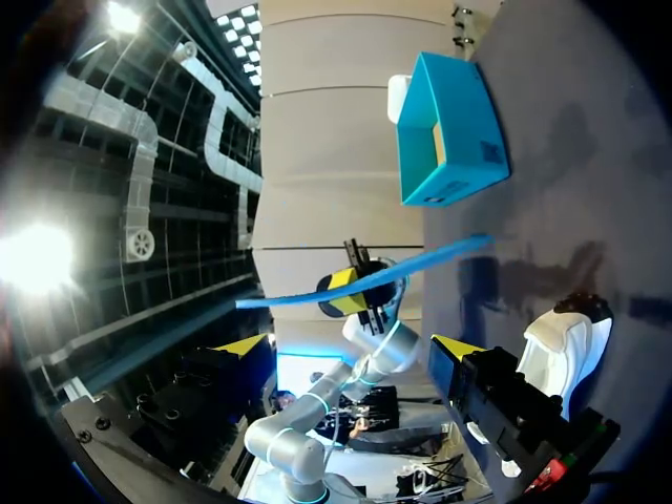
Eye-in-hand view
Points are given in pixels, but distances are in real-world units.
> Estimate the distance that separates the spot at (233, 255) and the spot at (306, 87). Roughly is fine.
16 feet.
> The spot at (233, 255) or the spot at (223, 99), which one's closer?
The spot at (223, 99).
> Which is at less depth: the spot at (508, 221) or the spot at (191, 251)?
The spot at (508, 221).
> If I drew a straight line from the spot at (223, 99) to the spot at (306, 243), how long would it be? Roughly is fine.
16 feet.
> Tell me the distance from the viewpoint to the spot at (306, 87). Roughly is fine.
5 feet.
